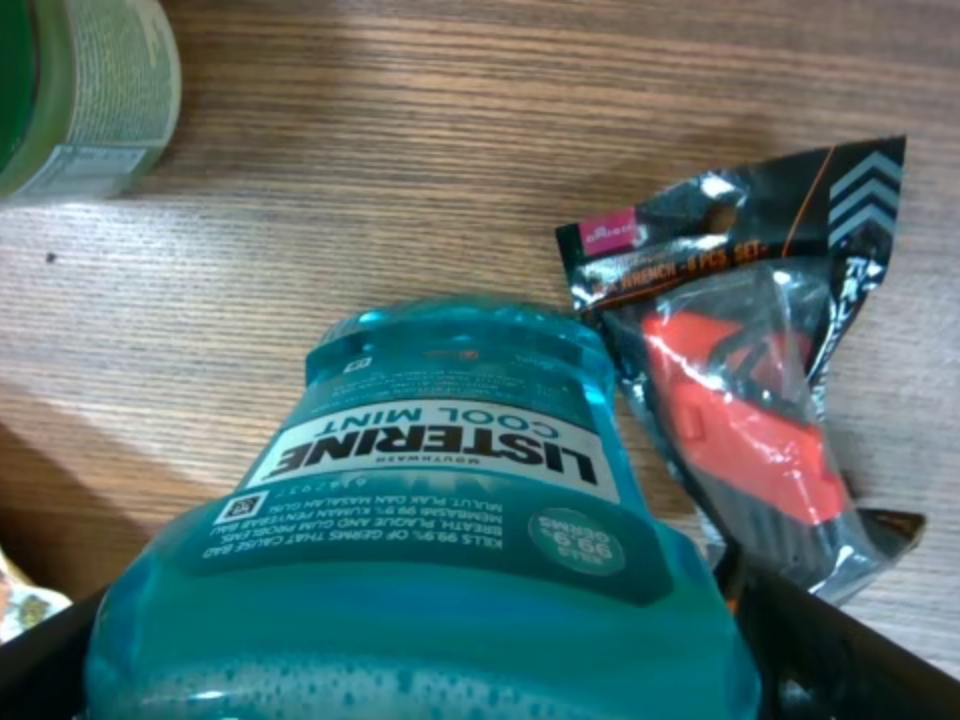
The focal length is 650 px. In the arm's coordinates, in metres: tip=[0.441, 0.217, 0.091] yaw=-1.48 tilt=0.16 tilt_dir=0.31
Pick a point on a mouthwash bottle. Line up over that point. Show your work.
Mouthwash bottle: pixel (433, 573)
Where the gripper would land: (469, 383)
Offset right in the image ~ -0.001 m
Offset up in the image ~ 0.023 m, after correcting for the viewing angle (in raw pixels, the point is below the landing spot)
Image right, in the arm's axes = (cos(yaw), sin(yaw)) = (cos(-1.48), sin(-1.48)) = (0.091, -0.996)
Image up, in the arm's axes = (-sin(yaw), cos(yaw)) = (0.996, 0.091)
Move = offset right * image right + offset up * image up = -0.001 * (0.091, -0.996) + 0.023 * (0.996, 0.091) = (0.023, 0.003) m
New position = tip + move = (0.441, 0.217) + (0.023, 0.003) = (0.464, 0.220) m
Distance to move = sqrt(0.023**2 + 0.003**2) = 0.023 m
Already lined up (within 0.02 m)? 0.023 >= 0.02, so no
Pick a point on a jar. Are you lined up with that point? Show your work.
Jar: pixel (3, 101)
Where the gripper would land: (469, 383)
Offset right in the image ~ -0.079 m
Offset up in the image ~ 0.071 m
Image right, in the arm's axes = (cos(yaw), sin(yaw)) = (cos(-1.48), sin(-1.48)) = (0.091, -0.996)
Image up, in the arm's axes = (-sin(yaw), cos(yaw)) = (0.996, 0.091)
Move = offset right * image right + offset up * image up = -0.079 * (0.091, -0.996) + 0.071 * (0.996, 0.091) = (0.064, 0.085) m
New position = tip + move = (0.441, 0.217) + (0.064, 0.085) = (0.505, 0.302) m
Distance to move = sqrt(0.064**2 + 0.085**2) = 0.106 m
Lined up (within 0.02 m)? 0.106 >= 0.02, so no
